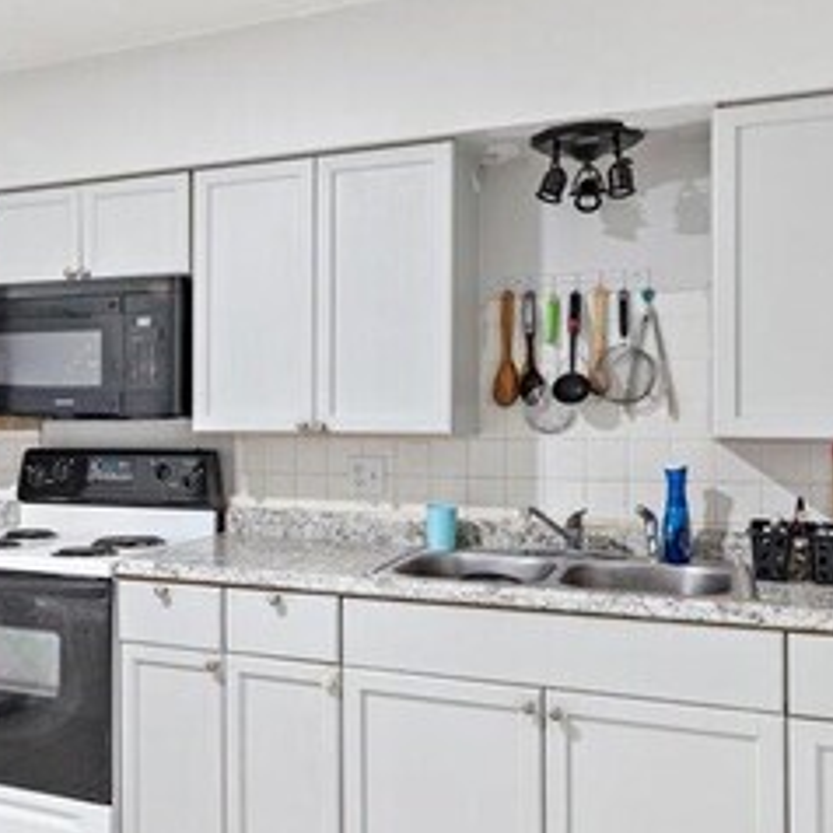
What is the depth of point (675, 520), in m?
2.54
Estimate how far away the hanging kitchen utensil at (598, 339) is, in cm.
276.8
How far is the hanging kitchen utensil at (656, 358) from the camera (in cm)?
272.0
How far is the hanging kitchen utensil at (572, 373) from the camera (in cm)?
277.7
